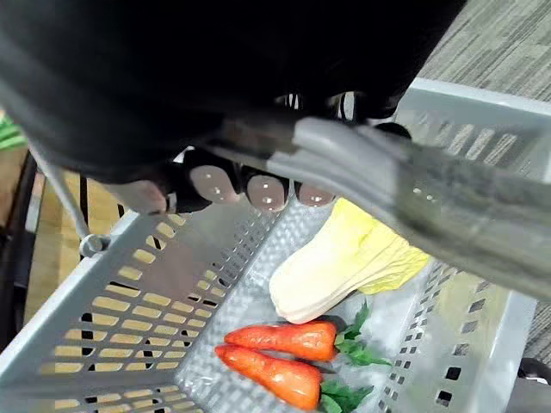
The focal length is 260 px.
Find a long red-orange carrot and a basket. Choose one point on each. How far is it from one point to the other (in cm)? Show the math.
Long red-orange carrot: at (294, 380), depth ~ 27.2 cm
Basket: at (121, 340), depth ~ 25.9 cm
Offset across the image ~ 17.9 cm
Depth offset = 27.2 - 25.9 = 1.3 cm
Distance = sqrt(offset across the image**2 + depth offset**2) = sqrt(17.9**2 + 1.3**2) = 17.9 cm
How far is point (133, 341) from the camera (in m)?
0.257
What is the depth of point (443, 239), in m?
0.062
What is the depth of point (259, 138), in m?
0.070
